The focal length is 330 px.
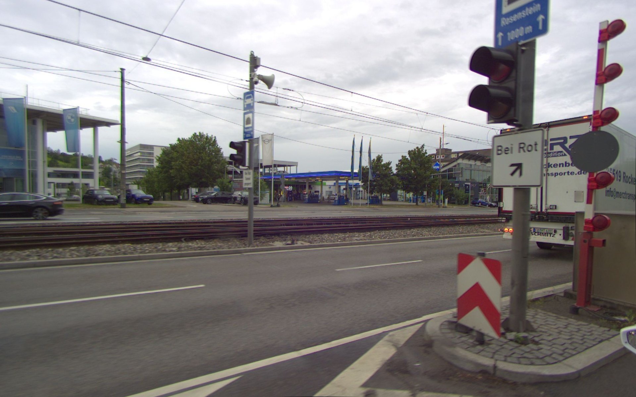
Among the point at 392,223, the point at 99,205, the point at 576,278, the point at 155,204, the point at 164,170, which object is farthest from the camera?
the point at 164,170

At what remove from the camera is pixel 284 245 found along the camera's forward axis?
420 inches

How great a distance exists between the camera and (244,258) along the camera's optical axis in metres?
8.58

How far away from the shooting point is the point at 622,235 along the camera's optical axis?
15.7 ft

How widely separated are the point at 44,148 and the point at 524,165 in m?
45.6

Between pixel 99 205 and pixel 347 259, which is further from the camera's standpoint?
pixel 99 205

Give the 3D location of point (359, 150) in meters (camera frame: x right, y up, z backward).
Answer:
(5.80, 7.25, -48.52)

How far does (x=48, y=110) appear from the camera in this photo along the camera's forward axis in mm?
32831

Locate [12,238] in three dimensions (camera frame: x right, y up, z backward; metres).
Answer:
(-8.79, -1.04, -9.31)

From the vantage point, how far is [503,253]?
10380 mm

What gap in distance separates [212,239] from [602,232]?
397 inches

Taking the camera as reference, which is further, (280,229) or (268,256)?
(280,229)

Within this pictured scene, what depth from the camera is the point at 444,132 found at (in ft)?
12.9

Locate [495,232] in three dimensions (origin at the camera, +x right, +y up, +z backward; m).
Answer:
(5.66, -0.99, -10.55)

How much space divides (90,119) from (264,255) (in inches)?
1520

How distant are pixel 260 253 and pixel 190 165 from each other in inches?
2095

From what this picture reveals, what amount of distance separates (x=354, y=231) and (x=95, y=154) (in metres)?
36.2

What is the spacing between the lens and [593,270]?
5091 millimetres

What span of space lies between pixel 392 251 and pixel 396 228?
21.8 feet

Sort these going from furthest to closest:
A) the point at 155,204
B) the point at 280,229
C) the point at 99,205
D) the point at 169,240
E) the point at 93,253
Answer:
the point at 155,204 → the point at 99,205 → the point at 280,229 → the point at 169,240 → the point at 93,253

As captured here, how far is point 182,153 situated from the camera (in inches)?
2374

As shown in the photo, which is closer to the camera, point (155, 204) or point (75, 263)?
point (75, 263)

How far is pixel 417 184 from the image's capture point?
5576 centimetres
